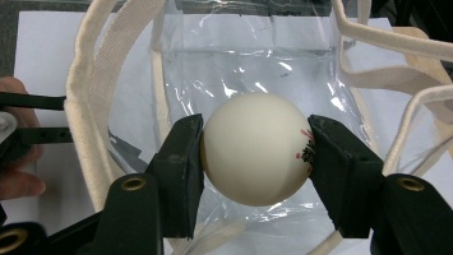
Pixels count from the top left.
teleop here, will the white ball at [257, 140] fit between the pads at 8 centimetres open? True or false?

true

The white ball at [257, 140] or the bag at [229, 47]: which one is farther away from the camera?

bag

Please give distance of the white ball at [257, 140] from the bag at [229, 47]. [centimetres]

27.6

